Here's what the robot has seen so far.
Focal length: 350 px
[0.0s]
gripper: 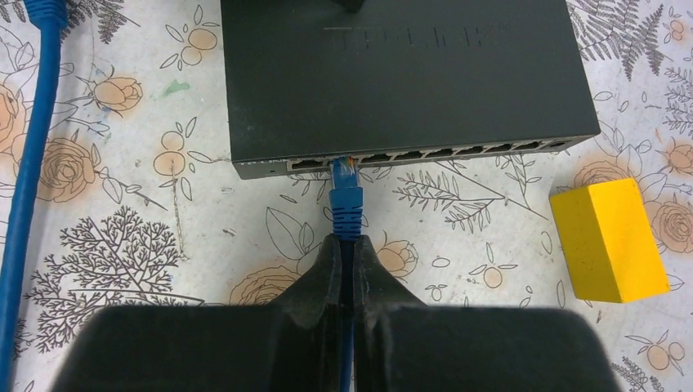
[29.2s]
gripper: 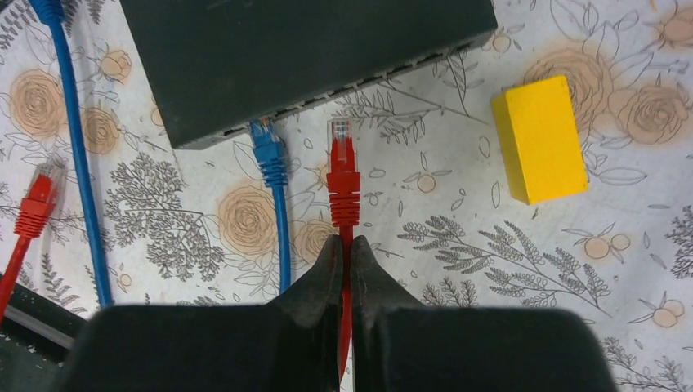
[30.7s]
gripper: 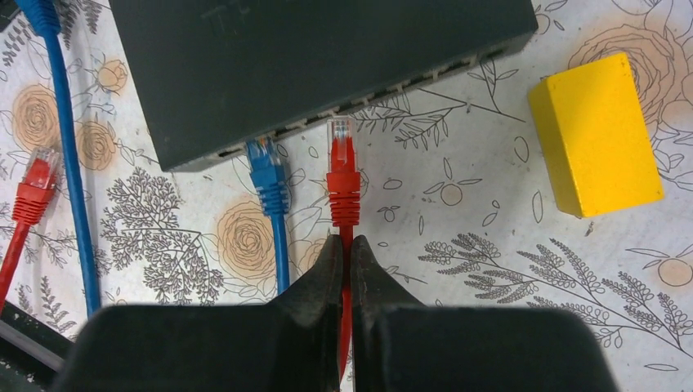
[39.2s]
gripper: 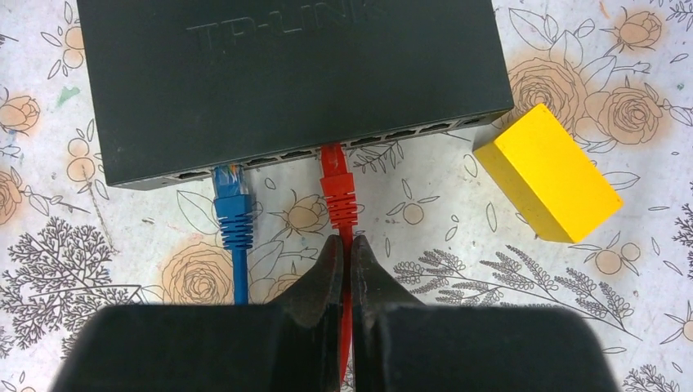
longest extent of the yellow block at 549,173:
0.05 m
